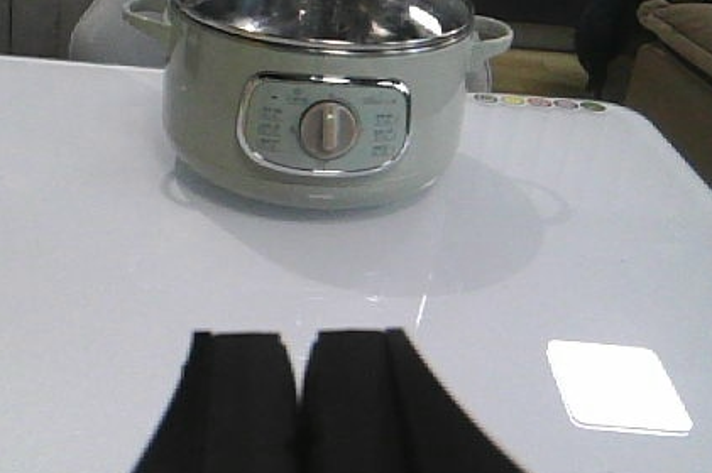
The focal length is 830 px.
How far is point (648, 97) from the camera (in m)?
1.639
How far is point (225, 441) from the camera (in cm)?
9.1
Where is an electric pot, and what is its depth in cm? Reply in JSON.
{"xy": [320, 61], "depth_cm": 55.9}
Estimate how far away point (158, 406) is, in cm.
44.7
